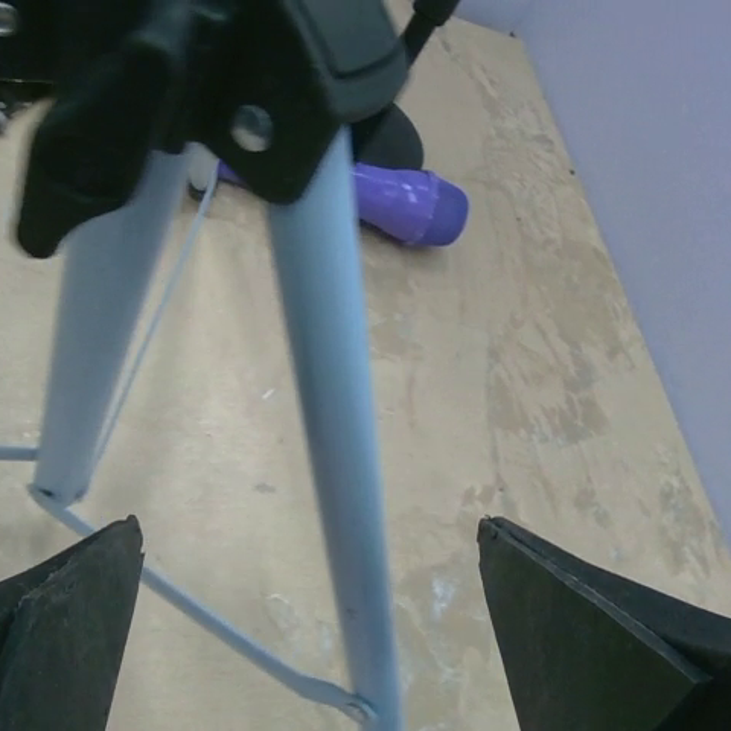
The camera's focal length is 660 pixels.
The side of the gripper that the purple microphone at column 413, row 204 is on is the right.
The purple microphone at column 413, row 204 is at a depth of 426 mm.
